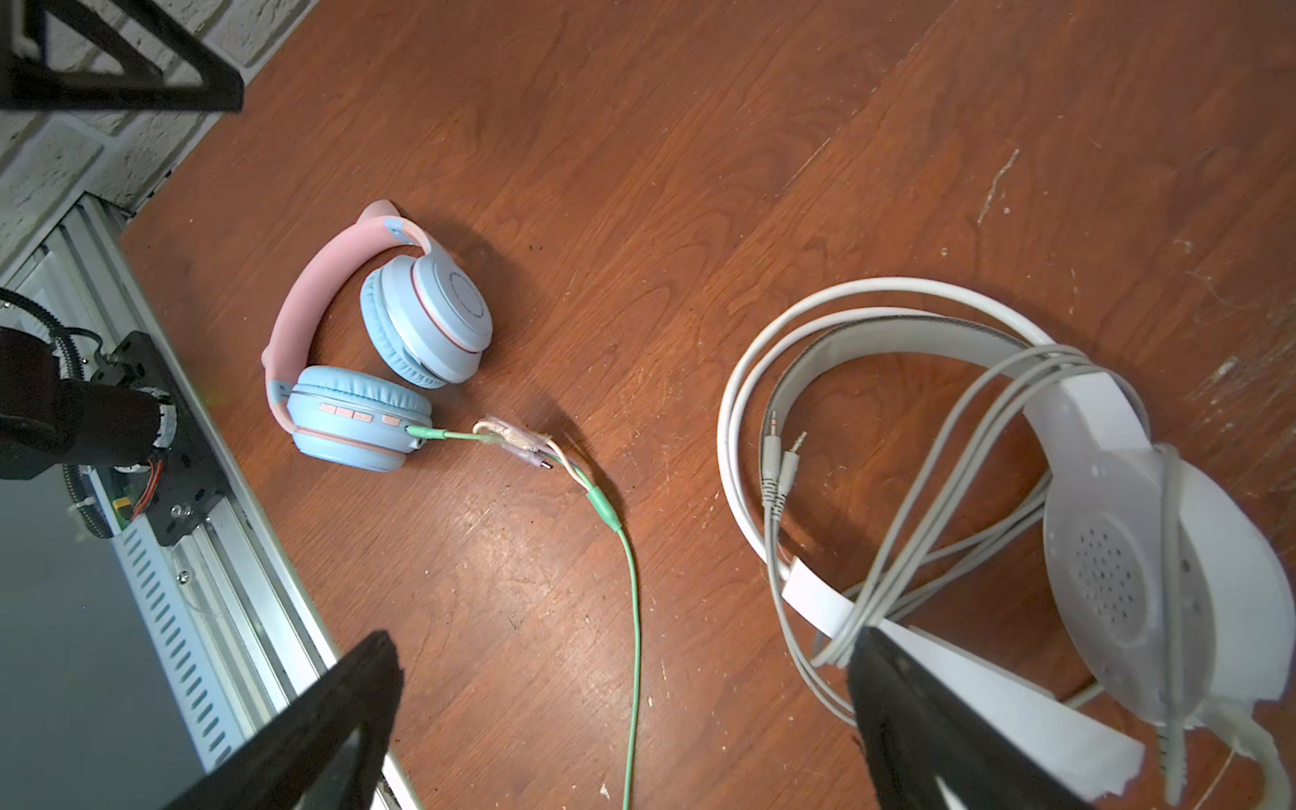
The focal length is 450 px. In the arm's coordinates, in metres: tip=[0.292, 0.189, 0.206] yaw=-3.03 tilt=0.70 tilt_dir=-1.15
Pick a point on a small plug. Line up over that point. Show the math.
Small plug: pixel (518, 446)
Spot straight below the gripper: (695, 544)
Gap right in the image ≈ -0.107 m
Gap up in the image ≈ 0.058 m
Image right, in the arm's axes = (cos(yaw), sin(yaw)) = (cos(-3.03), sin(-3.03)) = (-0.994, -0.111)
Image up, in the arm's axes = (-sin(yaw), cos(yaw)) = (0.111, -0.994)
Move = gap right · image right + gap up · image up = -0.107 · (-0.994, -0.111) + 0.058 · (0.111, -0.994) = (0.113, -0.046) m
New position = tip + move = (0.292, 0.189) + (0.113, -0.046) = (0.405, 0.143) m
Length of the move = √(0.113² + (-0.046)²) = 0.122 m
Lined up before moving (within 0.02 m)? 0.122 ≥ 0.02, so no
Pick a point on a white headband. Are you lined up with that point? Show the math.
White headband: pixel (908, 337)
Spot straight below the gripper: (695, 544)
Gap right in the image ≈ 0.122 m
Gap up in the image ≈ 0.108 m
Image right, in the arm's axes = (cos(yaw), sin(yaw)) = (cos(-3.03), sin(-3.03)) = (-0.994, -0.111)
Image up, in the arm's axes = (-sin(yaw), cos(yaw)) = (0.111, -0.994)
Move = gap right · image right + gap up · image up = 0.122 · (-0.994, -0.111) + 0.108 · (0.111, -0.994) = (-0.109, -0.121) m
New position = tip + move = (0.292, 0.189) + (-0.109, -0.121) = (0.183, 0.068) m
Length of the move = √((-0.109)² + (-0.121)²) = 0.163 m
Lined up (within 0.02 m)? 0.163 ≥ 0.02, so no
